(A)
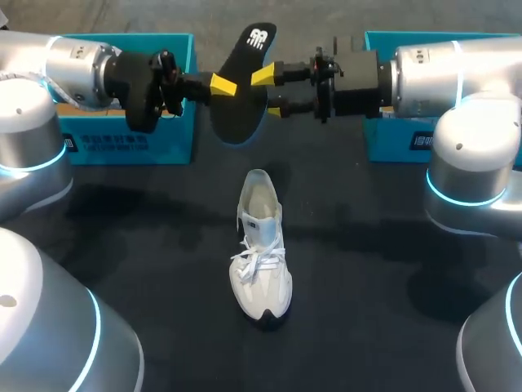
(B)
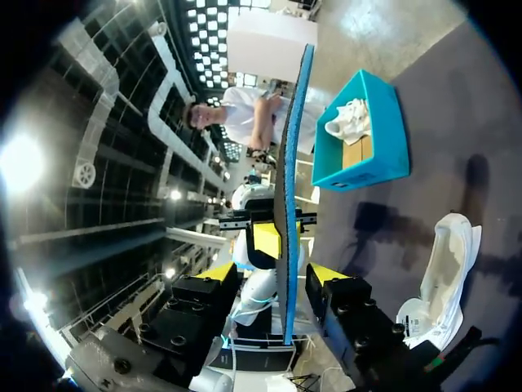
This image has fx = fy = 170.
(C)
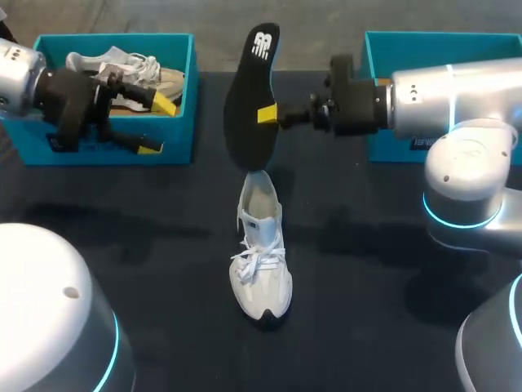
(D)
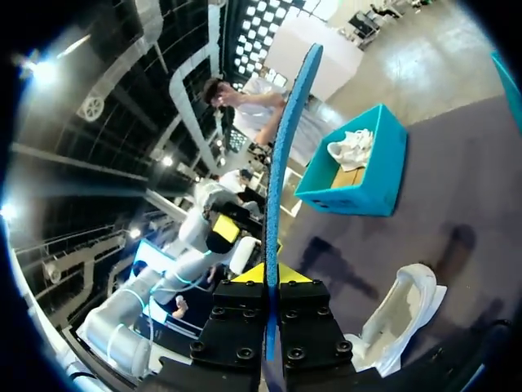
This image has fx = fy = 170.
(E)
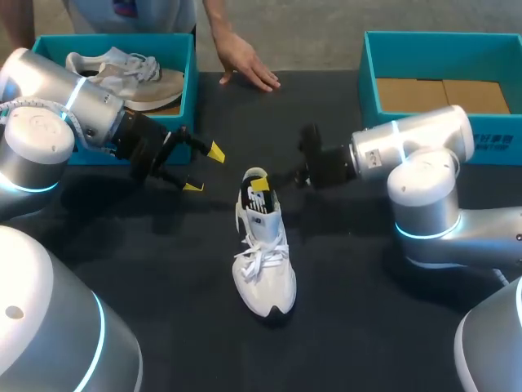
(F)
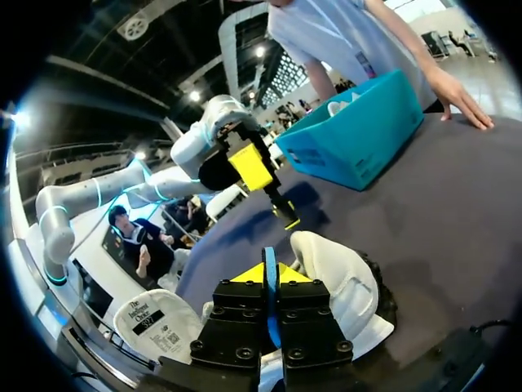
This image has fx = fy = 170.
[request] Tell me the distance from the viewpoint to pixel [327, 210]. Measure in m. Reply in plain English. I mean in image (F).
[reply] Roughly 0.31 meters from the viewpoint.
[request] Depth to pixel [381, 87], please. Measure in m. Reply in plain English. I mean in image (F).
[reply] It's 0.23 meters away.
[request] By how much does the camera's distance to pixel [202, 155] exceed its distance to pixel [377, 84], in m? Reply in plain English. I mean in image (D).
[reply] 4.37 meters farther.
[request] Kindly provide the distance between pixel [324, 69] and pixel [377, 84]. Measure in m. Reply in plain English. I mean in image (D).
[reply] The distance is about 2.42 meters.
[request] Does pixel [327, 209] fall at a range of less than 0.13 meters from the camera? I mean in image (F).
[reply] no
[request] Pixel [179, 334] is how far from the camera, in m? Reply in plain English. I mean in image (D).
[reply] 1.76 meters or so.
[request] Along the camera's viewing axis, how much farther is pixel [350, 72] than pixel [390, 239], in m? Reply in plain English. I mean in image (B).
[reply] Pixel [350, 72] sits 1.54 meters further back.
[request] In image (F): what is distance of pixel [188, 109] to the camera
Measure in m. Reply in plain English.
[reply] I'd say 5.42 meters.
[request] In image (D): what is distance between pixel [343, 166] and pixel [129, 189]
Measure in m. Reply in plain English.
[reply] That's roughly 6.03 meters.
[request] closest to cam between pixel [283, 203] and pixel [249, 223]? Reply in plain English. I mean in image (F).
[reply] Pixel [283, 203] is closest.
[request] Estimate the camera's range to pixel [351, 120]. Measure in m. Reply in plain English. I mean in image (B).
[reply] Somewhere near 0.47 meters.
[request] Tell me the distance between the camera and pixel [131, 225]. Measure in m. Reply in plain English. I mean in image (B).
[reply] 3.74 meters, roughly.
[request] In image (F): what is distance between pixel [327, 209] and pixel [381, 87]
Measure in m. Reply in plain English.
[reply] About 0.27 meters.
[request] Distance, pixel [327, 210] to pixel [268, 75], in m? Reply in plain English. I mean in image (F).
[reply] I get 8.07 meters.
